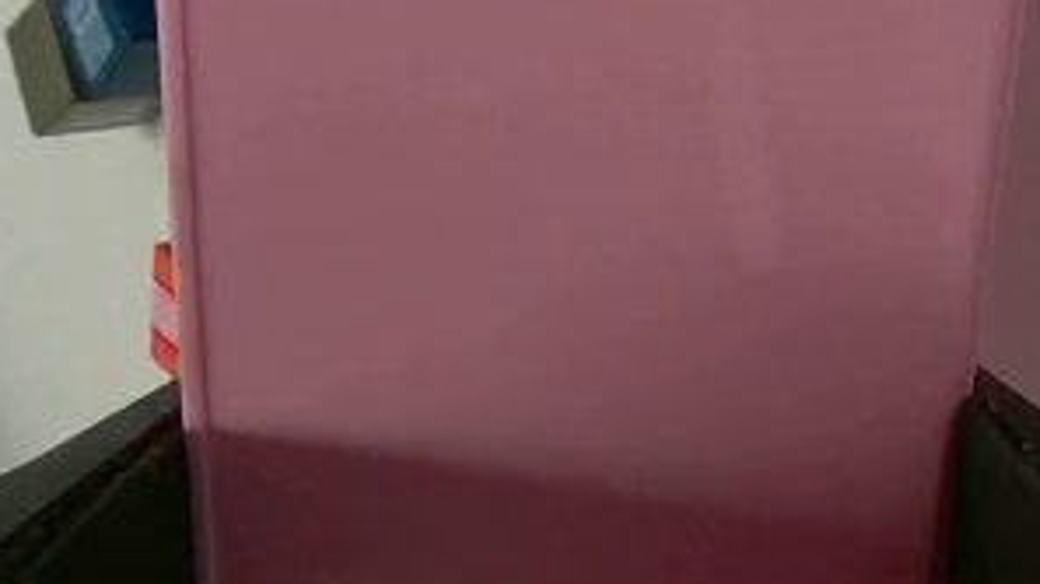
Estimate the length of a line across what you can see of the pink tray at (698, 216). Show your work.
True size ≈ 6.7 cm
Edges: (180, 216), (985, 216)
Apparent size = 985 - 180 = 805 px
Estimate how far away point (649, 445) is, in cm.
12.0
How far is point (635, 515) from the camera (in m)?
0.12
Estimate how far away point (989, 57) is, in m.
0.11
